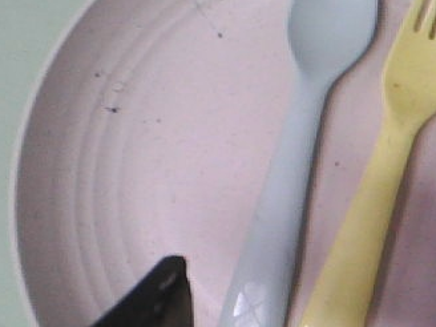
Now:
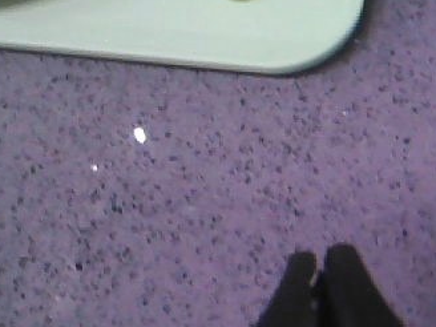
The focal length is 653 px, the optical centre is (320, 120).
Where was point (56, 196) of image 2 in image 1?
out of view
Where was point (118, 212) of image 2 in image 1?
out of view
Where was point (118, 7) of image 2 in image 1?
out of view
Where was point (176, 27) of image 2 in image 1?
out of view
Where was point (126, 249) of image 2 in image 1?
out of view
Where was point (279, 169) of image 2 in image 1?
out of view
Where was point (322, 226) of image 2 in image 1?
out of view
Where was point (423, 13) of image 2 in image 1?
out of view
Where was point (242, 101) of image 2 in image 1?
out of view
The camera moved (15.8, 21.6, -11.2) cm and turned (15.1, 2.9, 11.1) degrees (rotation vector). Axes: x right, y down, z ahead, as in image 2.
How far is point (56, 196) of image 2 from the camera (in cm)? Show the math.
Match in image 1: out of view, so can't triangulate
Depth ~ 25.8 cm
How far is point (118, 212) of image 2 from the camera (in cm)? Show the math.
Match in image 1: out of view, so can't triangulate
Depth ~ 25.2 cm
